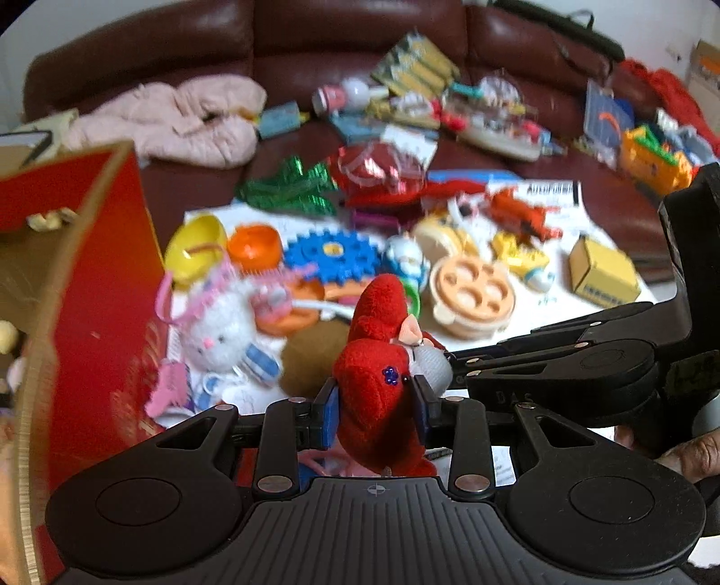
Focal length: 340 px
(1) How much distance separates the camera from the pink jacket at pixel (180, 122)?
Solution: 25.1in
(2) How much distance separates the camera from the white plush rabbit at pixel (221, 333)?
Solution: 11.5in
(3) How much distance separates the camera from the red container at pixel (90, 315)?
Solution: 6.4in
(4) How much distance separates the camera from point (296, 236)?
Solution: 18.0in
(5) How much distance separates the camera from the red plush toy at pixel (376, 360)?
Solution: 5.4in
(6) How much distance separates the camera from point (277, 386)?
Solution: 12.7in
